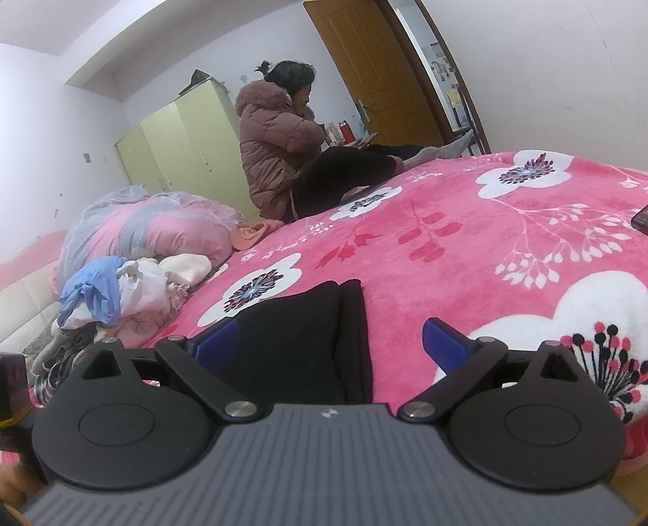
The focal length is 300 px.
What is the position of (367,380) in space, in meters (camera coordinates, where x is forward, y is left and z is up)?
(0.220, -0.029, -0.100)

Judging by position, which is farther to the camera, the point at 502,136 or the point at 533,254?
the point at 502,136

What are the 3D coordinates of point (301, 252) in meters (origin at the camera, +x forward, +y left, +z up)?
(0.691, 0.064, 0.000)

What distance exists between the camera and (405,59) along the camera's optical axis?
2.23m

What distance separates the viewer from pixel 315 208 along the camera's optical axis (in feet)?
3.65

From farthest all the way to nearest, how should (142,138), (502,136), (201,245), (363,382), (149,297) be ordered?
(142,138), (502,136), (201,245), (149,297), (363,382)

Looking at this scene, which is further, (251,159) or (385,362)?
(251,159)

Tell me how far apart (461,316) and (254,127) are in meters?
1.05

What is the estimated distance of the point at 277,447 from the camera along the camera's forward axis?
0.05 meters

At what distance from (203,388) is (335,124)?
2487 mm

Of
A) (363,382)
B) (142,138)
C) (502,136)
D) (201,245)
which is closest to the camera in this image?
(363,382)

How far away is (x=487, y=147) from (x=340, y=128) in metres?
1.13

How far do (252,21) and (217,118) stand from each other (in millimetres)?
1109

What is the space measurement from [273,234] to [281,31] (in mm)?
2256

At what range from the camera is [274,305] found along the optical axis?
41.0 cm

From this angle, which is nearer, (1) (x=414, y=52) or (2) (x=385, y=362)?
(2) (x=385, y=362)

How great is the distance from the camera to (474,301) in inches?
10.02

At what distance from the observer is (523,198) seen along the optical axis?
1.311 ft

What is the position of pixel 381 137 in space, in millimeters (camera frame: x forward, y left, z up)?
(2241, -402, 905)

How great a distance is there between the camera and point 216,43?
2147 mm

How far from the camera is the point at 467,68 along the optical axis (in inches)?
59.40

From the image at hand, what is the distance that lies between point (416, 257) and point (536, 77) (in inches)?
52.36

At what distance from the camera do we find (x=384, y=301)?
0.34 meters
